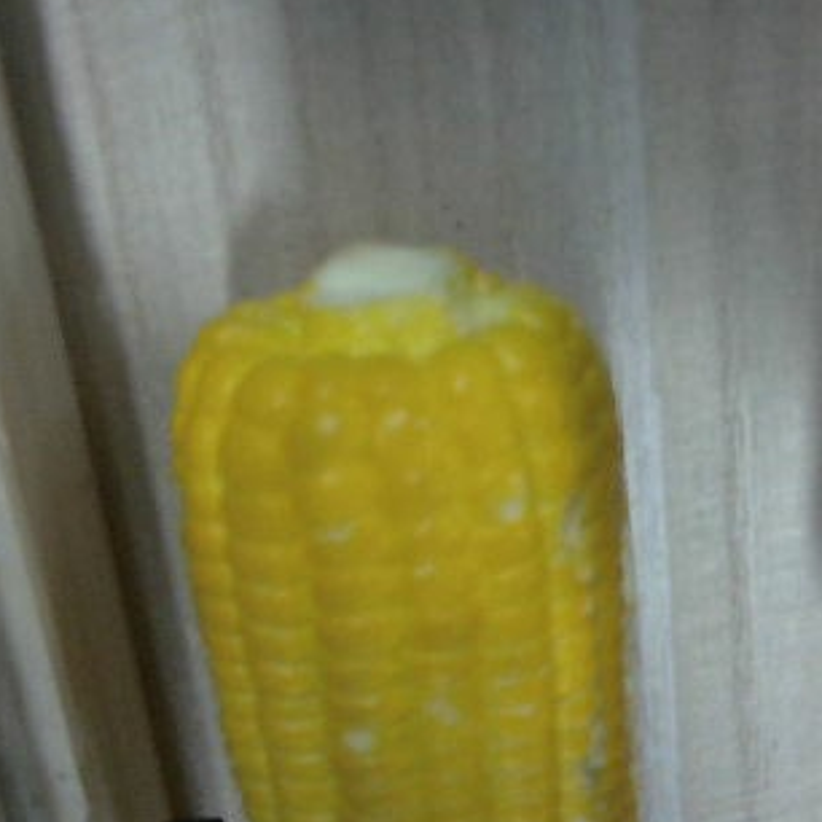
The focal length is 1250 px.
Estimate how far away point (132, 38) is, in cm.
15.5
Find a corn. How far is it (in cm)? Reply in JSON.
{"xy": [417, 675], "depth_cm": 12.9}
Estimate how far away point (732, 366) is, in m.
0.178
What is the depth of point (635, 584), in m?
0.188
